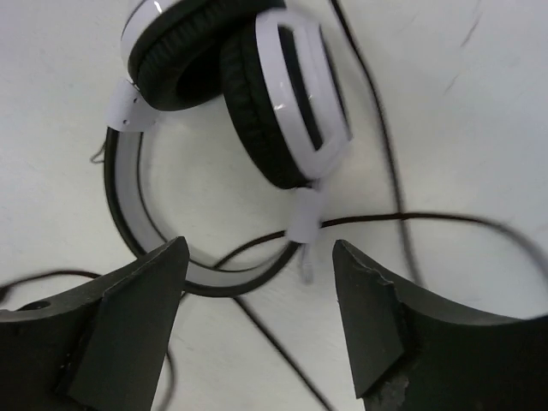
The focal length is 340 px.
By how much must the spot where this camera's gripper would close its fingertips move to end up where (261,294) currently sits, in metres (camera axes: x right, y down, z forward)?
(-0.004, 0.049, 0.111)

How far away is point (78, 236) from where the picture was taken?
0.294 metres

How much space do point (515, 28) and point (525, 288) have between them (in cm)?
16.4

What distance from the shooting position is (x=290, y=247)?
0.716 feet

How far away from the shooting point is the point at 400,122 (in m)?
0.224

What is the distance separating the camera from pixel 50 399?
0.215 ft

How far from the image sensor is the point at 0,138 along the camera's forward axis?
0.991ft

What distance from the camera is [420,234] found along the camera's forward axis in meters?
0.229

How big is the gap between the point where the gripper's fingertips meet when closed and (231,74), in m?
0.084

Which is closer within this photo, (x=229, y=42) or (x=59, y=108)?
(x=229, y=42)

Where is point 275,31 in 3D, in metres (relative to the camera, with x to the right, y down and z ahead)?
(0.000, -0.084, 0.156)

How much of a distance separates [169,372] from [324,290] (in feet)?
0.513

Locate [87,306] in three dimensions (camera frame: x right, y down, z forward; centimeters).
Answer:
(-4.1, 2.1, 7.4)

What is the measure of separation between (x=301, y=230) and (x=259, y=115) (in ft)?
0.274

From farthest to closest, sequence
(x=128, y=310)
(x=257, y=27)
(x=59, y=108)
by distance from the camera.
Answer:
(x=59, y=108) > (x=257, y=27) > (x=128, y=310)

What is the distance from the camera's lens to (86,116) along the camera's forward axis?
27.9 centimetres

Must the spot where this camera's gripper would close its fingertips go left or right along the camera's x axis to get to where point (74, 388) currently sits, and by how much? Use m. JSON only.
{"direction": "left", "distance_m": 0.037}

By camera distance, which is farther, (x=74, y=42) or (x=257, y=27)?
(x=74, y=42)

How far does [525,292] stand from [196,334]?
242 millimetres

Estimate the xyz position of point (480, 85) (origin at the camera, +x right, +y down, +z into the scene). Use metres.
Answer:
(0.131, -0.080, 0.211)

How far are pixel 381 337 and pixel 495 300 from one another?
0.182 m

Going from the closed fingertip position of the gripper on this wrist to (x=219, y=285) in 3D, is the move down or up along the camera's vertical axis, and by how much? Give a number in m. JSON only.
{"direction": "down", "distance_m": 0.037}

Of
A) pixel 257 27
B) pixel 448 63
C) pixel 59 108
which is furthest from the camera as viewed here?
pixel 59 108

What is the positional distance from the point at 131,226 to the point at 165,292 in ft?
0.508

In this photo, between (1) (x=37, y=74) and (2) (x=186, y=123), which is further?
(1) (x=37, y=74)

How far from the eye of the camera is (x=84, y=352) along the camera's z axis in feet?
0.233

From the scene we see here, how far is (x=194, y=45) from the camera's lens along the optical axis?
16.8 cm
